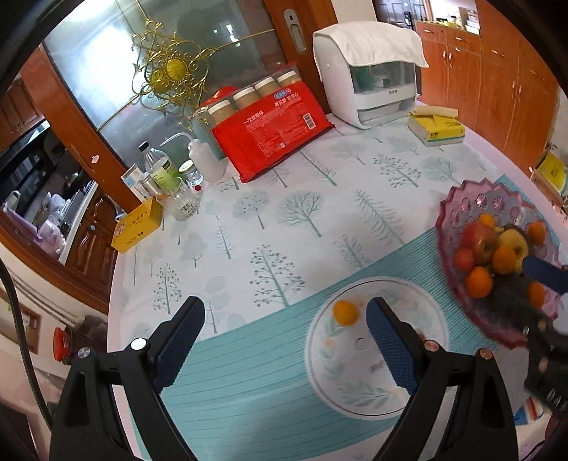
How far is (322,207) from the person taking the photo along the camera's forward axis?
404 millimetres

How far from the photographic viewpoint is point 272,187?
1.573ft

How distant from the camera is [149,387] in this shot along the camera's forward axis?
4.8 centimetres

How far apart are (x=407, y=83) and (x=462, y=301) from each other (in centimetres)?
57.1

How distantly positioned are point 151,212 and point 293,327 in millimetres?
483

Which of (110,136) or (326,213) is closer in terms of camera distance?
(326,213)

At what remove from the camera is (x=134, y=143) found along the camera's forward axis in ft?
1.690

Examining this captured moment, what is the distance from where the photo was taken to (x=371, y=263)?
1.031ft

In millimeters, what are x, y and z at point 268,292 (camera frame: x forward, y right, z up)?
(340, -23, -83)

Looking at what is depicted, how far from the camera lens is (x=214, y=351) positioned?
30.6 centimetres

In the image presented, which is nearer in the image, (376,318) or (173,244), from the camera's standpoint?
(376,318)

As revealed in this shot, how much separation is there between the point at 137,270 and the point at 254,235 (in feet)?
1.116

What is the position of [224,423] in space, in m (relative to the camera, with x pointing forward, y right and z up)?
(0.233, -0.088, -0.275)

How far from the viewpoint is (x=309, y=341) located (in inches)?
10.99

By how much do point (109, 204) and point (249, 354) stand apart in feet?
6.016

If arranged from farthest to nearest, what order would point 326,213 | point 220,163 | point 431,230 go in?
1. point 220,163
2. point 326,213
3. point 431,230

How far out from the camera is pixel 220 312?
344mm

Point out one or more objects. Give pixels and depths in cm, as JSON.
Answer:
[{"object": "yellow box", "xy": [137, 224], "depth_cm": 51.3}, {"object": "red package", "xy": [272, 137], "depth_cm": 46.8}, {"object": "green label", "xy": [162, 169], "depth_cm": 50.2}, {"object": "yellow tissue pack", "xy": [436, 128], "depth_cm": 37.3}, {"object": "small orange", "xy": [345, 313], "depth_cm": 26.3}, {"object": "white appliance", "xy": [369, 73], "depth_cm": 38.4}]
